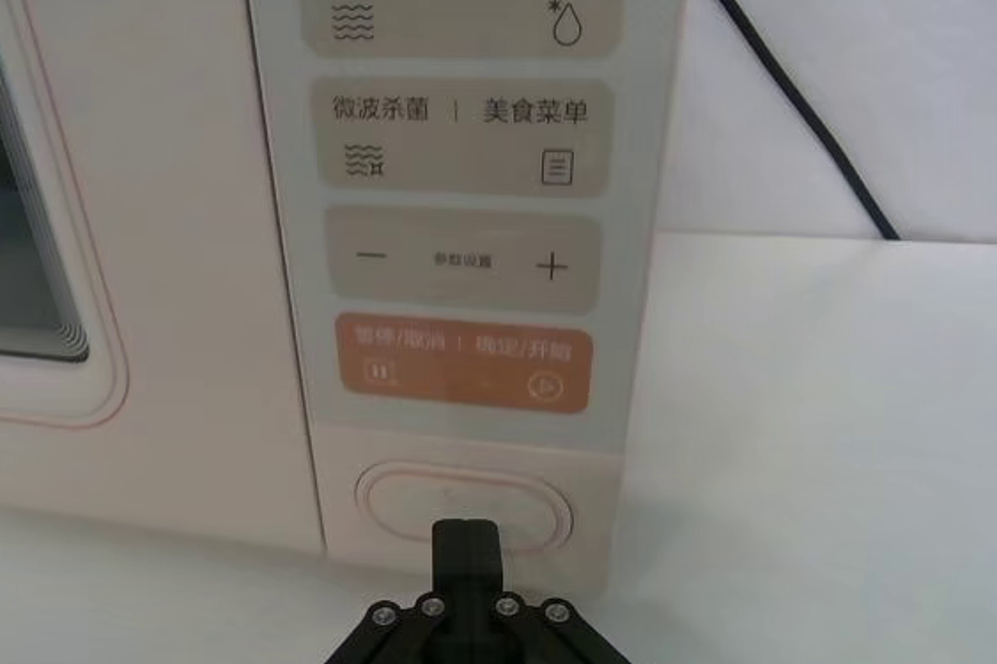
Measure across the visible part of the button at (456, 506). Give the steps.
True size ≈ 5.8 cm
Edge pixels: (355, 494), (570, 521)
Apparent size = √((570 - 355)² + (521 - 494)²) = 217 px
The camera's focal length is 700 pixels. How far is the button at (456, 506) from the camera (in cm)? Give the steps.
Distance from the camera = focal length · true size / apparent size = 700 · 5.8 / 217 = 18.7 cm
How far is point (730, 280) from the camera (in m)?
0.388
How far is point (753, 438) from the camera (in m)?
0.274
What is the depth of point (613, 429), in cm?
16.4
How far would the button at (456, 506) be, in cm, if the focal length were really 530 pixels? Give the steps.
Distance from the camera = focal length · true size / apparent size = 530 · 5.8 / 217 = 14.2 cm
